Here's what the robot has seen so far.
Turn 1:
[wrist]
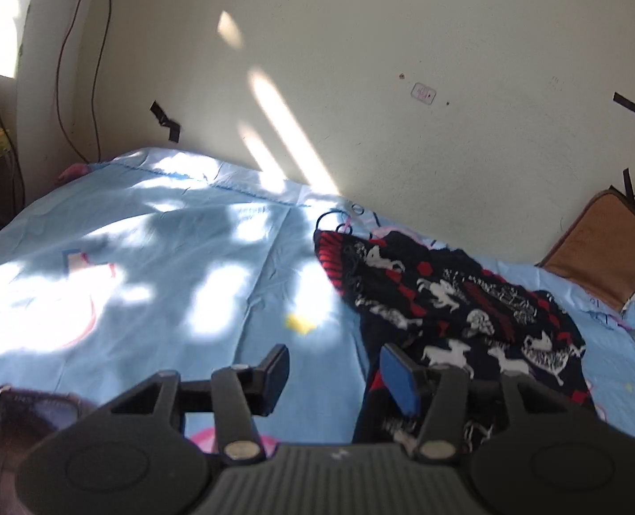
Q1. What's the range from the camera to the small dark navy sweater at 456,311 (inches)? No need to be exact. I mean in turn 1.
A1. 13 inches

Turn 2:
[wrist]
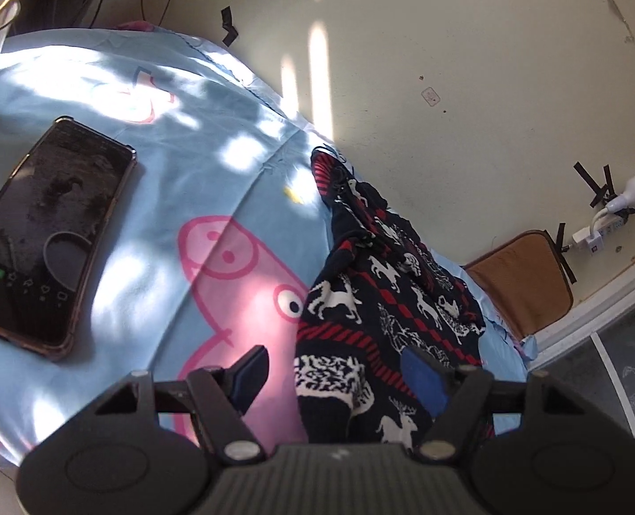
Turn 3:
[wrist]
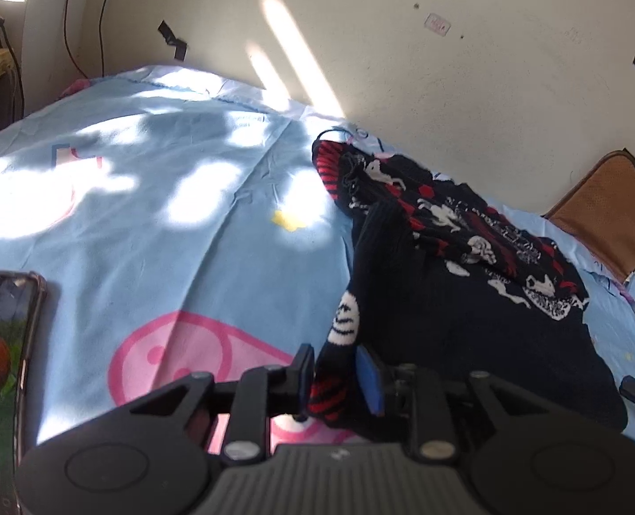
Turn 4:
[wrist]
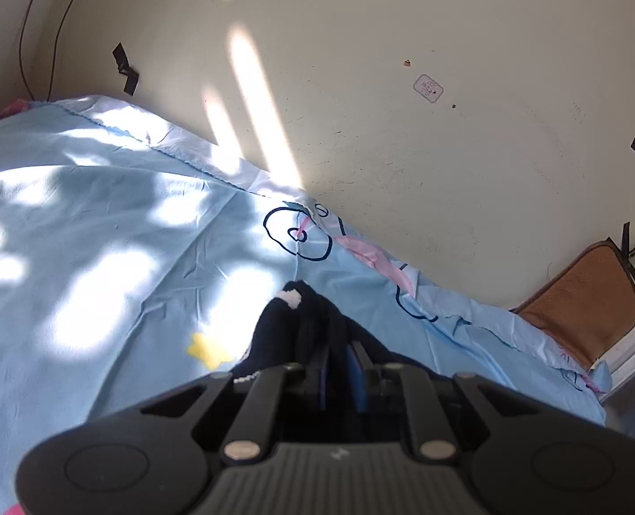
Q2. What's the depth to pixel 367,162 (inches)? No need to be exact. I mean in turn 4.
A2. 16 inches

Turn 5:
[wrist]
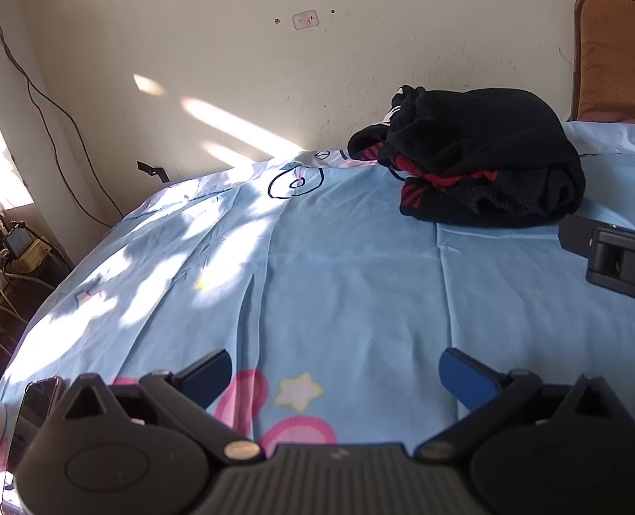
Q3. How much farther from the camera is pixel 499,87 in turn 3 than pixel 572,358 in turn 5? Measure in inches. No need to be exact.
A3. 10 inches

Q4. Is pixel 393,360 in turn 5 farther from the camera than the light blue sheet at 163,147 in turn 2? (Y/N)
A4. N

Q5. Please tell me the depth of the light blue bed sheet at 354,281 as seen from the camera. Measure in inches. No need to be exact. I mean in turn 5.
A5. 9 inches

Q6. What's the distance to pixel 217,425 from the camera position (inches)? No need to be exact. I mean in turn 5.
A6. 3 inches

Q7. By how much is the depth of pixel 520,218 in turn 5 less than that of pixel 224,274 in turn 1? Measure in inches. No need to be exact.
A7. 3 inches

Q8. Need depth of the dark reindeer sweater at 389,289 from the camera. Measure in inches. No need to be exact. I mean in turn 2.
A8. 15 inches

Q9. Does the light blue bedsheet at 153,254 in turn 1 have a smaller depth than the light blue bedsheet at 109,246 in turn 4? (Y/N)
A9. N

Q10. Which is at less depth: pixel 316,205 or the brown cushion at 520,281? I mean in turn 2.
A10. pixel 316,205

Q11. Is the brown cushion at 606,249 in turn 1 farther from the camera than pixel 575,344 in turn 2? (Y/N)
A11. N

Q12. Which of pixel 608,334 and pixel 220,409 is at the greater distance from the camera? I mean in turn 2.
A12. pixel 608,334

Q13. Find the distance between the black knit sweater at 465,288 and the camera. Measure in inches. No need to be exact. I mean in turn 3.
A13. 11 inches

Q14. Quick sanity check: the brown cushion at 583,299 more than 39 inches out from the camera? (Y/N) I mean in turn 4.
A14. N

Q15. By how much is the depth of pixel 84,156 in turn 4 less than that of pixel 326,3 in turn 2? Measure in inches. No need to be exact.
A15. 8 inches

